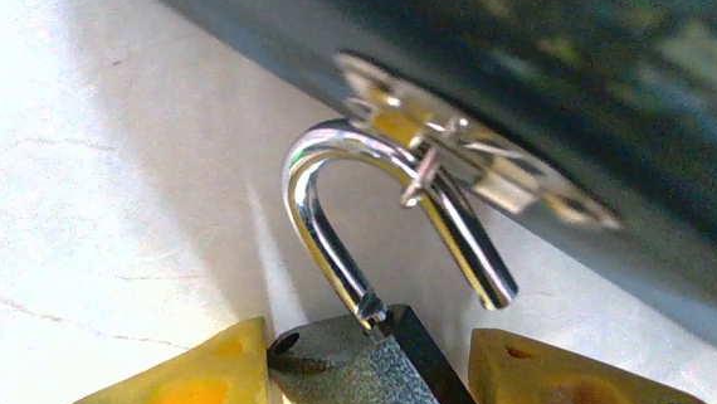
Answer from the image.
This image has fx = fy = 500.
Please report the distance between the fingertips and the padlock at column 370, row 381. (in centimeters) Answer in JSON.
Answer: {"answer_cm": 1.9}
